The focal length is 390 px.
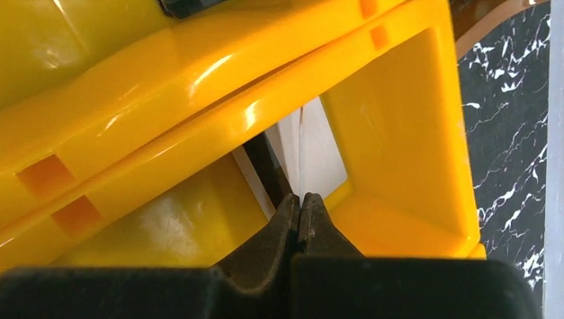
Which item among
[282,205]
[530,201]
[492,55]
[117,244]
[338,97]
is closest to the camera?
[282,205]

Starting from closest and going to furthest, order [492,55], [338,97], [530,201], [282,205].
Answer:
[282,205] < [338,97] < [492,55] < [530,201]

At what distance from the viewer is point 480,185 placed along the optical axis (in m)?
0.315

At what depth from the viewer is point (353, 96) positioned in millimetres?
179

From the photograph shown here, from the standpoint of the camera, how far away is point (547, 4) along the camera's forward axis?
30.7 centimetres

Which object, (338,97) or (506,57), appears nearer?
(338,97)

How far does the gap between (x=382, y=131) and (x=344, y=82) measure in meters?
0.029

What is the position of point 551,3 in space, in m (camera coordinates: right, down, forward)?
(0.236, -0.137, 0.314)

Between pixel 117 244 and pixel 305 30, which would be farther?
pixel 117 244

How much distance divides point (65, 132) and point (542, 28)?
0.371 m

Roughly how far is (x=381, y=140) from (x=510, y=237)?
0.279m

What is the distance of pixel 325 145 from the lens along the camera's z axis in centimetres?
20.7

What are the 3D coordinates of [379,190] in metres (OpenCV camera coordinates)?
(0.053, 0.017, 0.208)

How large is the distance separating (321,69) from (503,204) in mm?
321

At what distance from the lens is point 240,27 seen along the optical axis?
0.345ft

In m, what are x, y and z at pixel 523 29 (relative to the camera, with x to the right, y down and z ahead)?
(0.196, -0.106, 0.296)

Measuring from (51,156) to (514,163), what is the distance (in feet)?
1.208

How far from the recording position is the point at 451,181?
157 millimetres

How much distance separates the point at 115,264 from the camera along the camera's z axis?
164mm

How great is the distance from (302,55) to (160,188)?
0.050 metres

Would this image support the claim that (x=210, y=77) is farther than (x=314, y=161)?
No

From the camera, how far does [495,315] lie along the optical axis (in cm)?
2.9

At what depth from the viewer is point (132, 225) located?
6.44 inches
